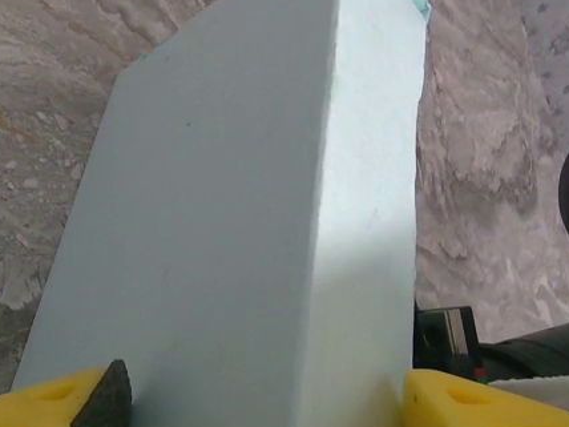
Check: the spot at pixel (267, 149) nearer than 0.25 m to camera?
Yes
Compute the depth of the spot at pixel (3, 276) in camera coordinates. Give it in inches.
Around 6 in
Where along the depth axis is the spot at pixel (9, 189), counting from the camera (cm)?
Around 15 cm
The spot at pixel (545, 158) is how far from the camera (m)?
Around 0.58 m
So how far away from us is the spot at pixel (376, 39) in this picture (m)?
Around 0.12 m
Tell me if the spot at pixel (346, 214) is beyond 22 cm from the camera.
No
